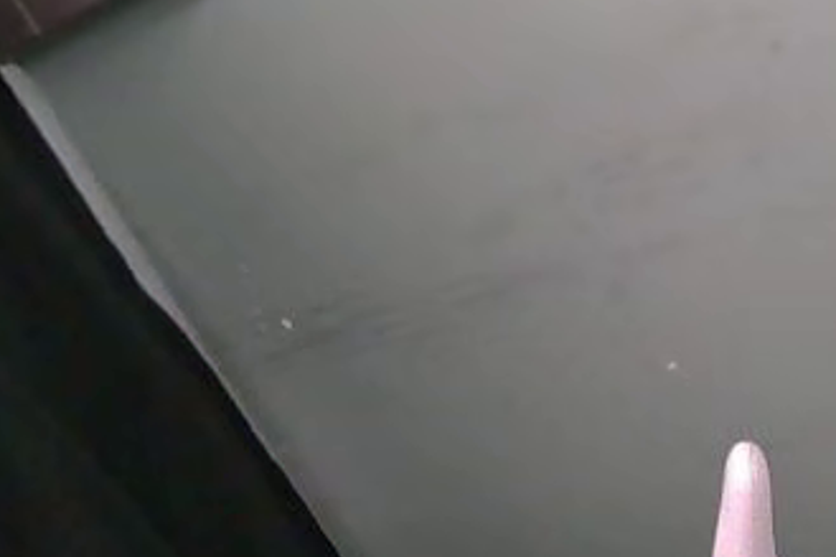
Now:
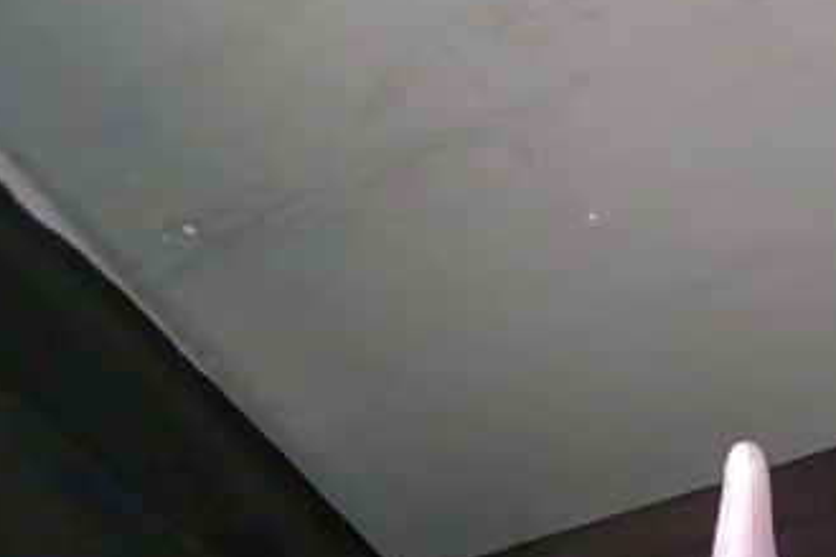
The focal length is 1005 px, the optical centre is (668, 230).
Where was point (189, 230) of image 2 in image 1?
[286, 323]
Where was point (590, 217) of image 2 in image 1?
[668, 366]
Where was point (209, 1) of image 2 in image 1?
[346, 121]
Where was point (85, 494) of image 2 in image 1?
out of view
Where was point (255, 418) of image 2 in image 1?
[312, 507]
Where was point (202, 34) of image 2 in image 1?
[333, 148]
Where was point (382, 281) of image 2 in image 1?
[459, 396]
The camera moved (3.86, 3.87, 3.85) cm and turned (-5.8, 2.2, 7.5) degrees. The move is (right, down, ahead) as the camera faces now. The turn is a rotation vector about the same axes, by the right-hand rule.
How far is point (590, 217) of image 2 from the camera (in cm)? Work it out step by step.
In image 1: (668, 366)
Lens distortion: small
Corrected for the turn = (668, 366) rotated by (5.8, -2.2, -7.5) degrees = (641, 265)
Shift in x = 641 - 590 = 51 px
Pixels from centre = 641 - 668 = -27 px
Depth = (focal length * move right - pixels from centre * move ahead) / shift = (1005 * 3.86 - (-27) * 3.85) / 51 = (3879.3 - (-103.95)) / 51 = 3983.25 / 51 = 78.1 cm
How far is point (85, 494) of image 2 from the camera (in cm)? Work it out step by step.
In image 1: out of view, so can't triangulate
Depth by eye: about 84.6 cm
